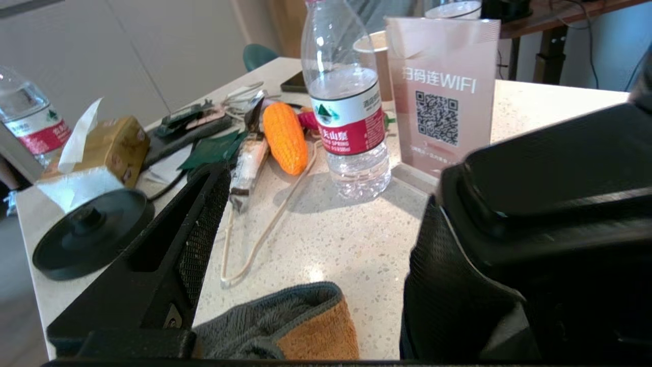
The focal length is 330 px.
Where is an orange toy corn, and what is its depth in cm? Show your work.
Pixel: (286, 136)
Edge pixels: (269, 145), (304, 132)
Size in the image = √((304 − 269)² + (145 − 132)²) = 37 px
Actual size ≈ 4.7 cm
Depth = focal length × actual size ÷ size in the image = 330 × 4.7 ÷ 37 = 41.9 cm
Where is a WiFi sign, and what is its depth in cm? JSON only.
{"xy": [441, 92], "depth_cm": 26.9}
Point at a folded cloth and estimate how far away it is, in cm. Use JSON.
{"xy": [291, 331], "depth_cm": 20.8}
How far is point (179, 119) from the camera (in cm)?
58.0
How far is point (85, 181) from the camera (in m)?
0.433
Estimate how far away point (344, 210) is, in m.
0.341
